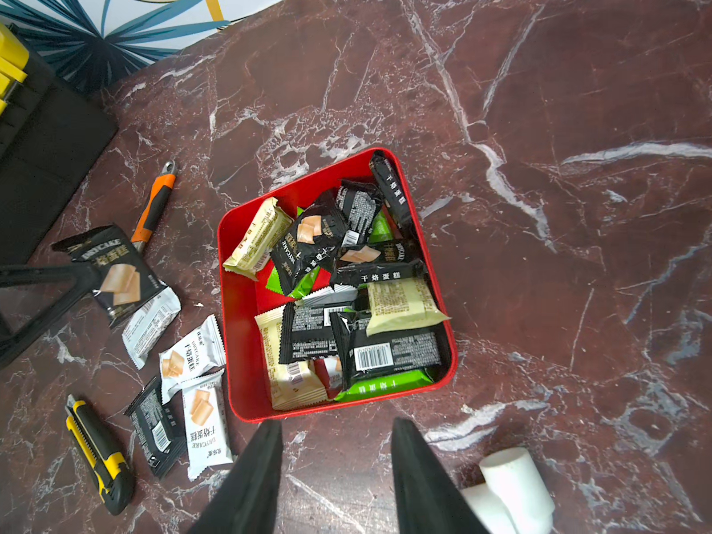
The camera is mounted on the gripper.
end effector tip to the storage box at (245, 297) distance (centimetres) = 23.6
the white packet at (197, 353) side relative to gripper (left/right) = left
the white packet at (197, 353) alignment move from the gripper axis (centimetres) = 15.1 left / 14.2 down
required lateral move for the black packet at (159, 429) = left
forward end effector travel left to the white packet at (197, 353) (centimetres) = 18.9
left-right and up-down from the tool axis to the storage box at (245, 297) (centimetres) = 9.4 left / 8.1 down
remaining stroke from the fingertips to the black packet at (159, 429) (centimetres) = 15.0
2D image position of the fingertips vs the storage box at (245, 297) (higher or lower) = lower
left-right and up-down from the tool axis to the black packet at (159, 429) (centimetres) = 19.0 left / 20.6 down
